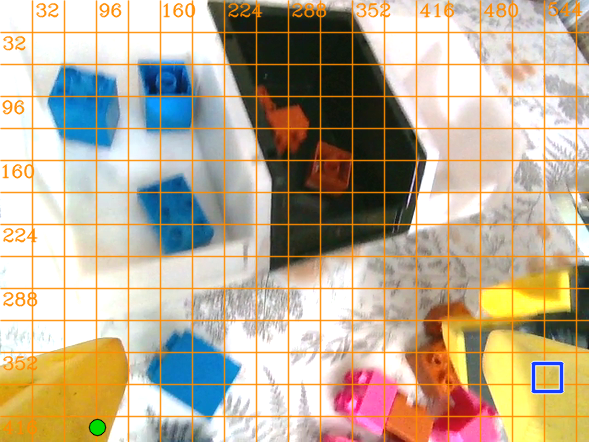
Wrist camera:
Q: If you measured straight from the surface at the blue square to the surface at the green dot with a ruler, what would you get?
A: Measured point to point, the surface at the blue square and the surface at the green dot are 0.099 m apart.
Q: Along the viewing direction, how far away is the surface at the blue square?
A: The z-distance from the camera to the surface at the blue square is 0.070 m.
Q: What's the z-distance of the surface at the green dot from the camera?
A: Measured from the camera, the surface at the green dot is 0.083 m away.
